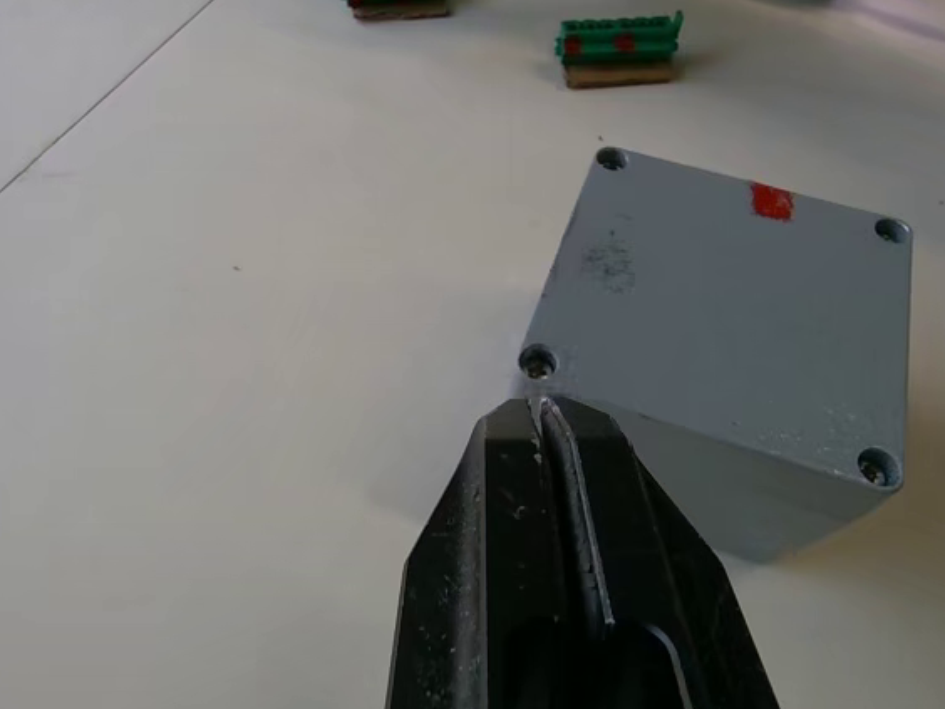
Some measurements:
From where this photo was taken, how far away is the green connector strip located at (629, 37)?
0.251 m
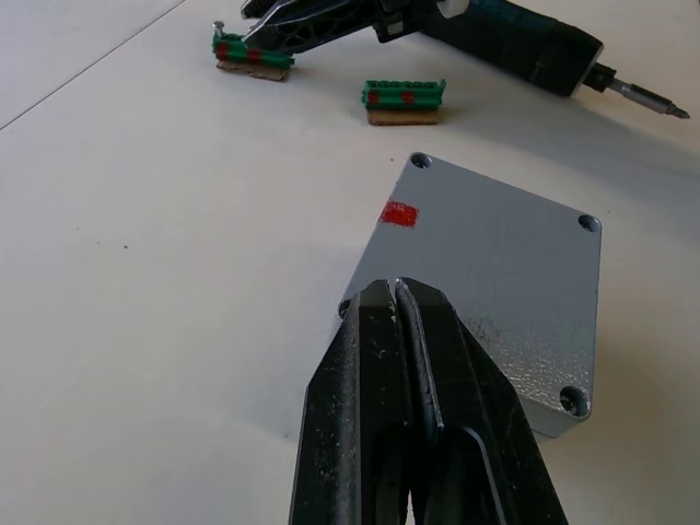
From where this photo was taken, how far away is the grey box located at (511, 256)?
0.132 m
